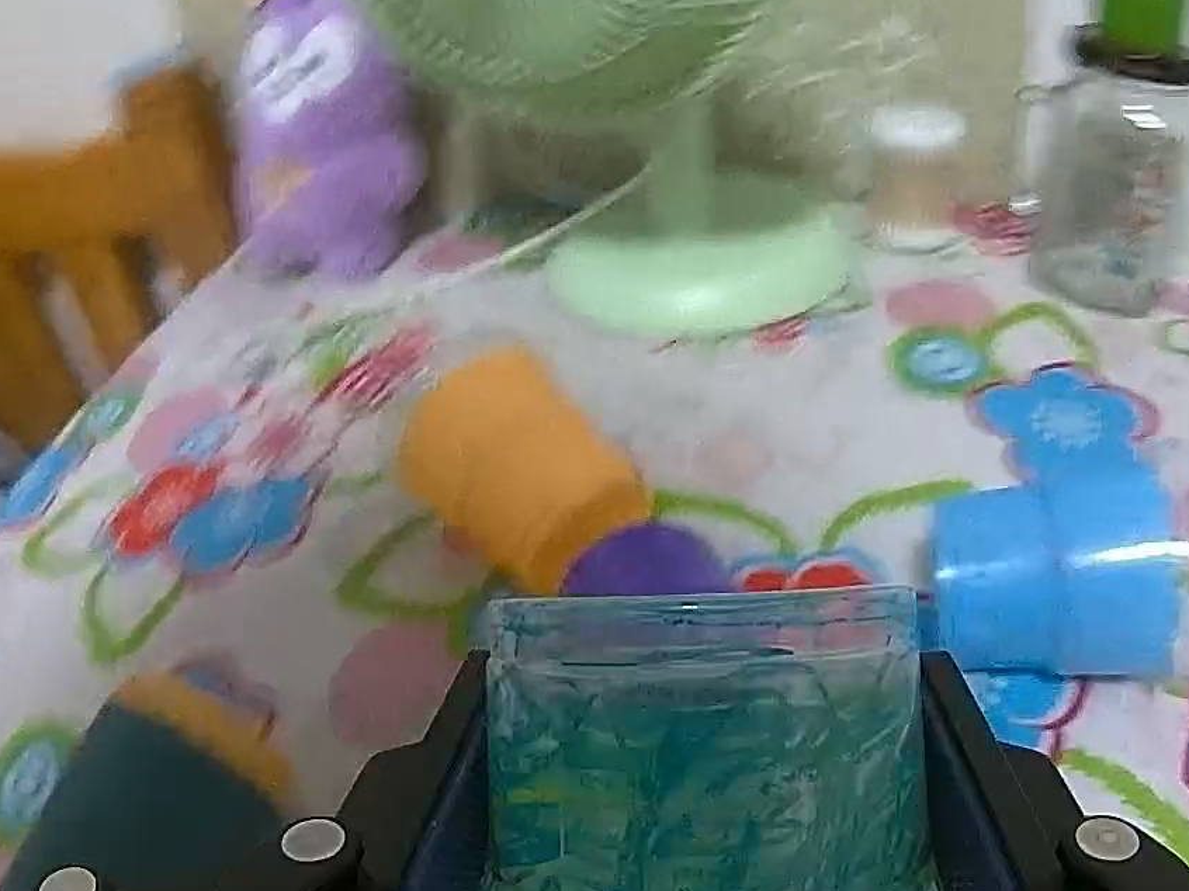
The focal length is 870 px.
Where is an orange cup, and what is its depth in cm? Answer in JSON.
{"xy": [501, 451], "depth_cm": 27.4}
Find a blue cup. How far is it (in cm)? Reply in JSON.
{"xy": [1070, 579], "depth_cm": 22.0}
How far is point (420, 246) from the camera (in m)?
0.532
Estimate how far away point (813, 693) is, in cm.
8.8
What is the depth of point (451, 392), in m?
0.283
